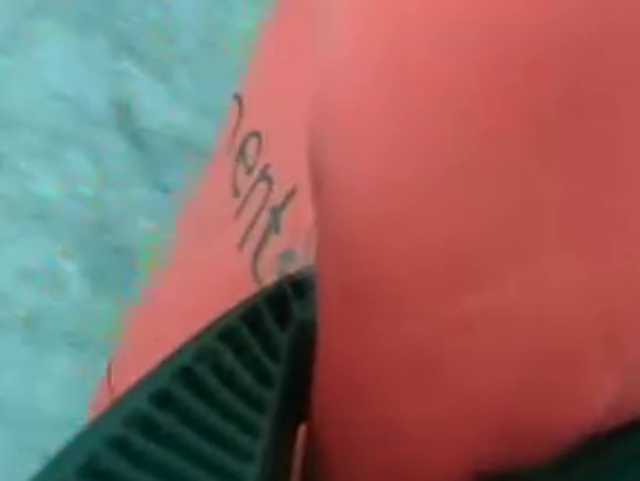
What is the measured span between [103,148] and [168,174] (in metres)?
0.016

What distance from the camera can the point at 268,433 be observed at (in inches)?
4.11

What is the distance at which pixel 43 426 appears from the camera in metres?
0.276

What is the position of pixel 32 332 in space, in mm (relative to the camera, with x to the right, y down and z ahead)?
(-70, 22, 268)

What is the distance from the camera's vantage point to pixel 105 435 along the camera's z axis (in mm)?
100

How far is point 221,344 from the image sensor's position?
11.4 cm

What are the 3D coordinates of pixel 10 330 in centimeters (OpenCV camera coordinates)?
(-7.6, 2.1, 26.8)

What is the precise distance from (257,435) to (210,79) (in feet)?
0.512

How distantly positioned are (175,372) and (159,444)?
0.011m

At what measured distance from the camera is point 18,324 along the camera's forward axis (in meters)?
0.267

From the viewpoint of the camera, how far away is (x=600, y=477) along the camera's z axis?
0.096 m

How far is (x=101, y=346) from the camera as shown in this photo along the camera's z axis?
0.882 feet

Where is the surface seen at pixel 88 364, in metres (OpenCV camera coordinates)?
(-0.057, 0.030, 0.270)

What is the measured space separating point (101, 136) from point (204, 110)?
0.025 metres

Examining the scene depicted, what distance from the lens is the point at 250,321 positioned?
121 mm

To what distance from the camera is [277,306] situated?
124 millimetres
